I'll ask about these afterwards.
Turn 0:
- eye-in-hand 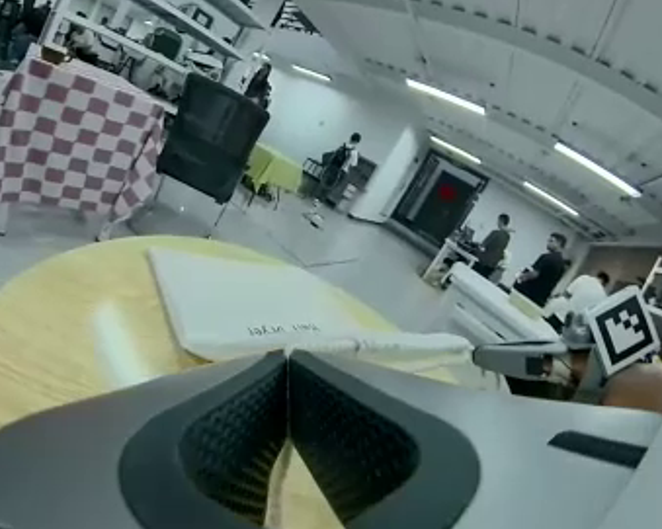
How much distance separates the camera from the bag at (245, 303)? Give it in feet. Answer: It's 1.1 ft away.
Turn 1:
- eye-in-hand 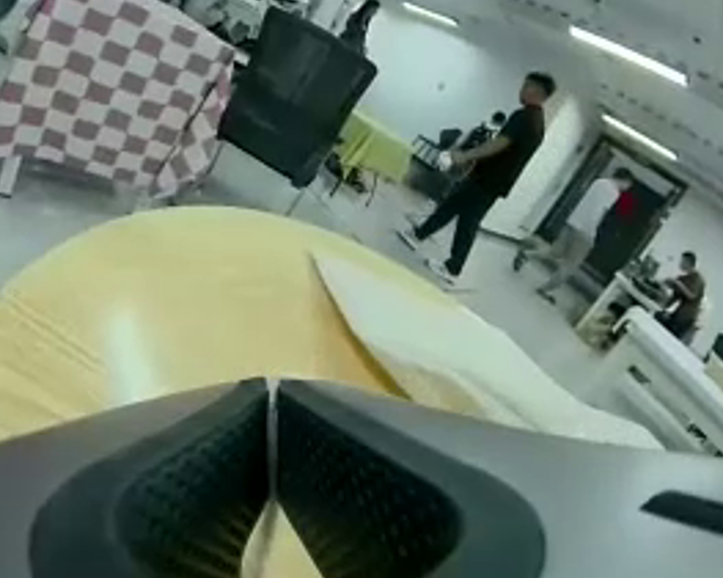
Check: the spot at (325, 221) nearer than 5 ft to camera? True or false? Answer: false
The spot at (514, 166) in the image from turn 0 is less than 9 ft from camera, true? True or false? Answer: false
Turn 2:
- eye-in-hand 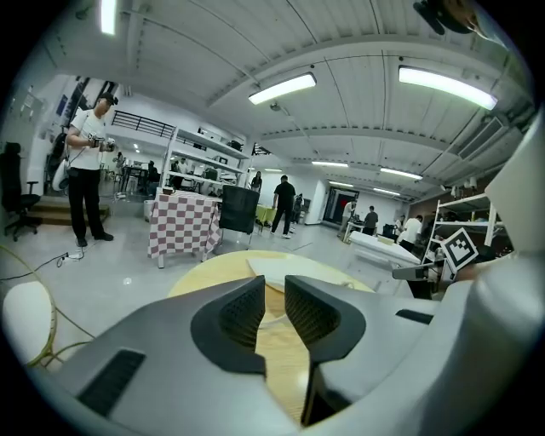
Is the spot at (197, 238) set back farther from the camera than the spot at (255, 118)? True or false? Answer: false
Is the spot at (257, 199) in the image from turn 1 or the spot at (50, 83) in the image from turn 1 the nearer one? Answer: I'd say the spot at (50, 83) in the image from turn 1.
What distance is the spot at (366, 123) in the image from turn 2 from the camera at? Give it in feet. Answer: 6.5 ft, roughly.
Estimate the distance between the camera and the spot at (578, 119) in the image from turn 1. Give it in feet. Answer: Around 17.7 ft.
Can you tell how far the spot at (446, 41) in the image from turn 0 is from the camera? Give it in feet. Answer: It's 9.8 ft away.
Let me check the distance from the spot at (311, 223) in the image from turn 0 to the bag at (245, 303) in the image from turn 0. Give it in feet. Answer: Approximately 12.8 ft.
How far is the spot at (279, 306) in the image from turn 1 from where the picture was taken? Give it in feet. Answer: Maybe 1.0 ft.
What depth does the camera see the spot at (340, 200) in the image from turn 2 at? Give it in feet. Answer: 17.9 ft, roughly.
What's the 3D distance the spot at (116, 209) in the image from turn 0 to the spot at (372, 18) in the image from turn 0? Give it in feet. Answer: Close to 13.2 ft.
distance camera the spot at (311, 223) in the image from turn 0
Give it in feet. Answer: The camera is 13.7 ft from the spot at (311, 223) in the image from turn 0.
